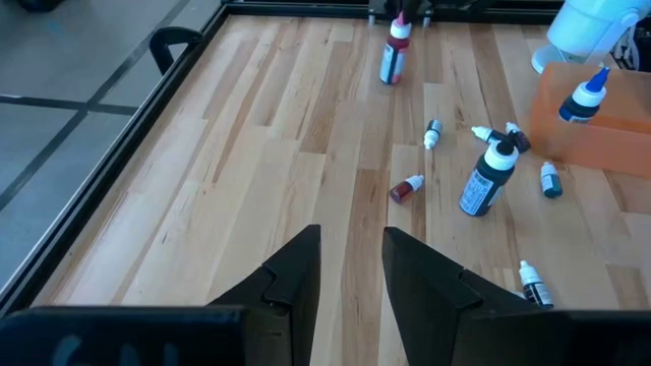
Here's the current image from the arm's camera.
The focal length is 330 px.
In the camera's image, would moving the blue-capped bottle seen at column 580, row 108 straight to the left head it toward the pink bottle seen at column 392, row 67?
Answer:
Yes.
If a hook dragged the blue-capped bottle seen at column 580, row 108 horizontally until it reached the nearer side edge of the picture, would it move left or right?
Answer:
Right.
